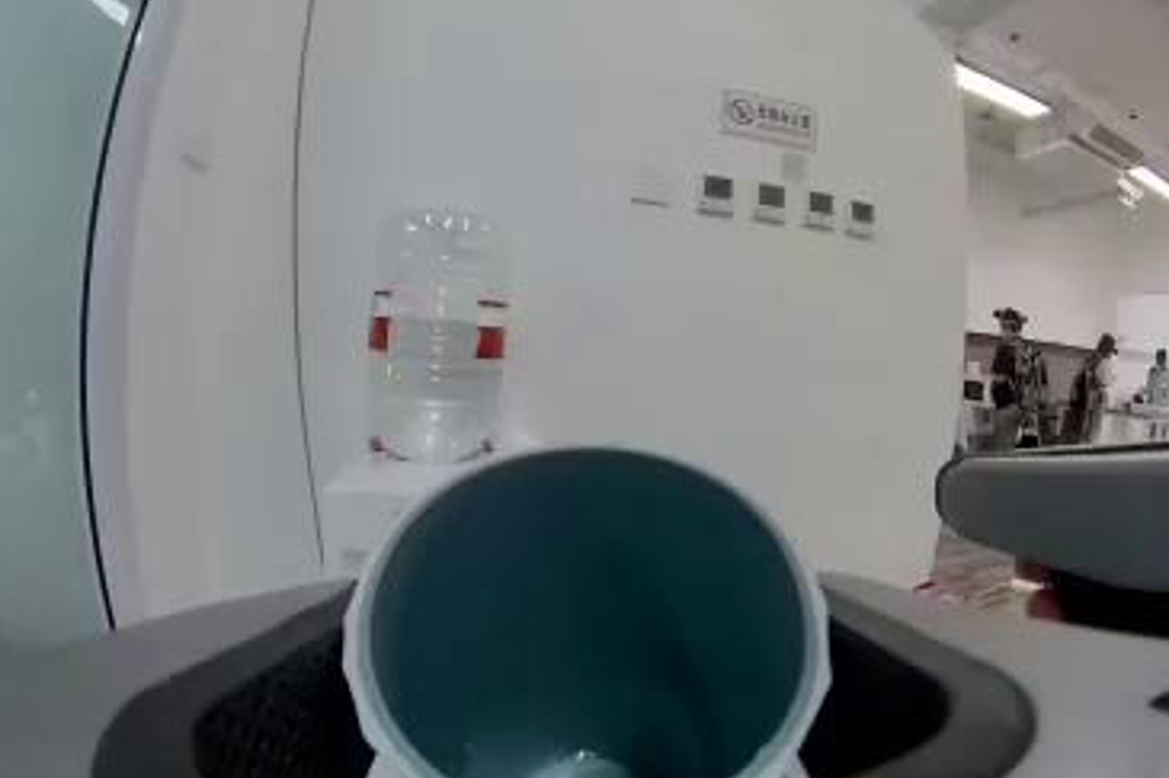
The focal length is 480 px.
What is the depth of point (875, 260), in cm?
115.1
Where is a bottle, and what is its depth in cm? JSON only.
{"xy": [440, 302], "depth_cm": 77.6}
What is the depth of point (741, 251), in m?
1.096
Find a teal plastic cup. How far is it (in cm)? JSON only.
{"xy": [590, 619], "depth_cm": 9.8}
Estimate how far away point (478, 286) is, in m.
0.804
